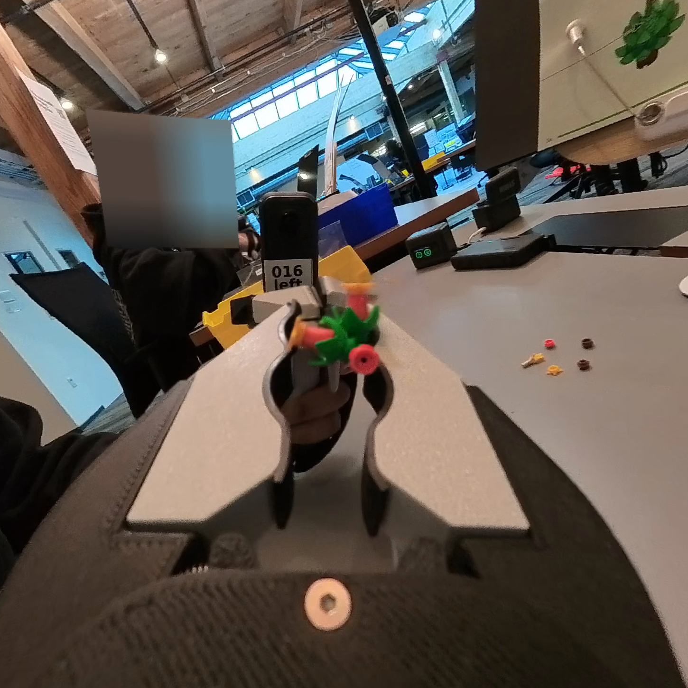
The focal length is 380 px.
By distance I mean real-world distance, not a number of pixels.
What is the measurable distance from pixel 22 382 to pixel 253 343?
14.844 ft

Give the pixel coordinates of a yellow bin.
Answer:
[338, 269]

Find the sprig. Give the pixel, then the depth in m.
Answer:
(345, 330), 0.114 m

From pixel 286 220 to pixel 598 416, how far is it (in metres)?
0.245

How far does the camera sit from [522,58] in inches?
11.26

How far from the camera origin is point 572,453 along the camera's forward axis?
0.717 feet

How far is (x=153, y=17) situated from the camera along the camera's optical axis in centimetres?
403.5

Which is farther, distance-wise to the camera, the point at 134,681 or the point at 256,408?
the point at 256,408

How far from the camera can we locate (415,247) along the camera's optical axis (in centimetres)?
69.6

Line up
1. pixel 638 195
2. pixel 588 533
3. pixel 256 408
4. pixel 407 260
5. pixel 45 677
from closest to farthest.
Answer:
pixel 45 677 → pixel 588 533 → pixel 256 408 → pixel 638 195 → pixel 407 260

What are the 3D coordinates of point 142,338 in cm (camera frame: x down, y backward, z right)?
(-2.0, -109.0, -58.8)

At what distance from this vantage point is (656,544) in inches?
6.38

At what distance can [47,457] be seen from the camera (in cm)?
36.2

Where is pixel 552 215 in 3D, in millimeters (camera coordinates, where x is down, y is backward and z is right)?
(-213, -637, 340)

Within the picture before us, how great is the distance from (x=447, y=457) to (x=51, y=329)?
5.134 m

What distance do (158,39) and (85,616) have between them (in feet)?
19.933

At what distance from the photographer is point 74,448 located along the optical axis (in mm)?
370

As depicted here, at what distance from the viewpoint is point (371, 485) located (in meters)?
0.074

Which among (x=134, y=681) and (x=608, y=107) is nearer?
(x=134, y=681)
